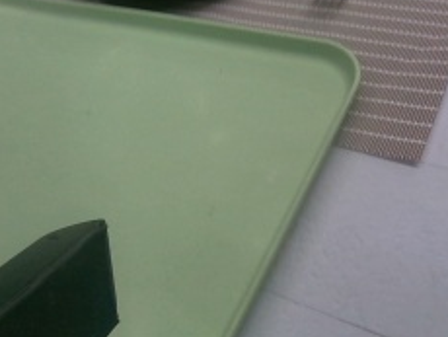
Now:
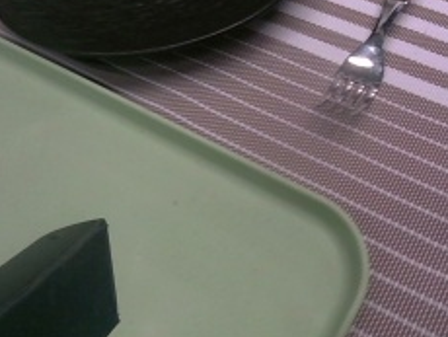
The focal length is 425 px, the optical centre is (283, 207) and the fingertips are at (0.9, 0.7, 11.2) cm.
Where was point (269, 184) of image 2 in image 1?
[285, 43]
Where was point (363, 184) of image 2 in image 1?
[349, 38]
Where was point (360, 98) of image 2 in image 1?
out of view
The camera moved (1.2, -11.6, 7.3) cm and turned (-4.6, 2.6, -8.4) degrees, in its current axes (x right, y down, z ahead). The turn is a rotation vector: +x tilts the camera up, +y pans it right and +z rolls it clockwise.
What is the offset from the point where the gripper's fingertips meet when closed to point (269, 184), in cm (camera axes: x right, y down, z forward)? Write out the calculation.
Match in image 1: (285, 43)
Lens distortion: small
Corrected for the turn = (285, 43) rotated by (4.6, -2.6, 8.4) degrees = (293, 3)
Disparity in y = 3 - 184 = -181 px
Pixels from centre = 3 - 207 = -204 px
Depth = (focal length × move down - pixels from centre × move ahead) / disparity = (425 × (-11.6) - (-204) × 7.3) / (-181) = (-4930 - (-1489.2)) / (-181) = -3440.8 / (-181) = 19.0 cm
Right of the camera = (x - centre x) × depth / focal length = (269 - 283) × 19.0 / 425 = -0.6 cm
Down from the camera = (y - centre y) × depth / focal length = (184 - 207) × 19.0 / 425 = -1.0 cm
From the fingertips = (right, down, depth) - fingertips = (-0.6, -1.0, 19.0) - (0.9, 0.7, 11.2) = (-1.5, -1.7, 7.8) cm
Is that point where the fingertips would close? no
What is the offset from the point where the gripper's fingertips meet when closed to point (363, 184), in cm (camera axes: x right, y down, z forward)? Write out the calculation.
Match in image 1: (349, 38)
Lens distortion: small
Corrected for the turn = (349, 38) rotated by (4.6, -2.6, 8.4) degrees = (359, 9)
Disparity in y = 9 - 184 = -175 px
Pixels from centre = 9 - 207 = -198 px
Depth = (focal length × move down - pixels from centre × move ahead) / disparity = (425 × (-11.6) - (-198) × 7.3) / (-175) = (-4930 - (-1445.4)) / (-175) = -3484.6 / (-175) = 19.9 cm
Right of the camera = (x - centre x) × depth / focal length = (363 - 283) × 19.9 / 425 = 3.7 cm
Down from the camera = (y - centre y) × depth / focal length = (184 - 207) × 19.9 / 425 = -1.1 cm
From the fingertips = (right, down, depth) - fingertips = (3.7, -1.1, 19.9) - (0.9, 0.7, 11.2) = (2.8, -1.8, 8.7) cm
Is that point where the fingertips would close? no
